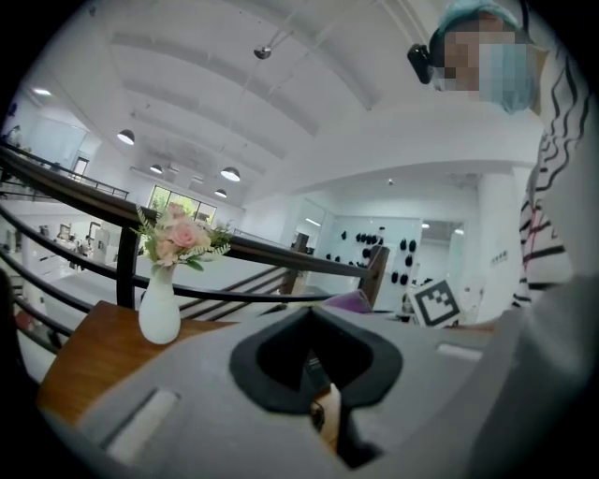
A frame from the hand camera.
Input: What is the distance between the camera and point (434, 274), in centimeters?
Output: The depth is 335.7 cm.
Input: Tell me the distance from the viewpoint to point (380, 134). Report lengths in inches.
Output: 64.6 in from the camera.
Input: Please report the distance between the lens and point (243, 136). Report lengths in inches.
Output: Looks like 133.3 in.
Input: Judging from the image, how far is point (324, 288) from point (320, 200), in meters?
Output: About 2.668 m, straight-line.
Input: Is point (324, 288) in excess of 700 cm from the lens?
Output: nope
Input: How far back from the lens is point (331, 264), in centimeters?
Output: Close to 90.3 cm.
